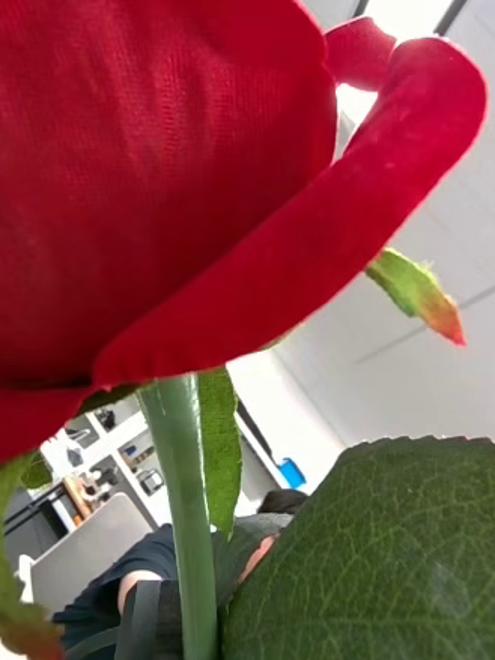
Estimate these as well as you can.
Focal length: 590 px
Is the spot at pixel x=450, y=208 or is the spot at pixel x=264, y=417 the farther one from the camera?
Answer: the spot at pixel x=264, y=417
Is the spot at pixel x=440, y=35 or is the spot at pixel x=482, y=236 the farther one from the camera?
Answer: the spot at pixel x=482, y=236
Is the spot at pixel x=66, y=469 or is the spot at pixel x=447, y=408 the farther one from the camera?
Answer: the spot at pixel x=447, y=408
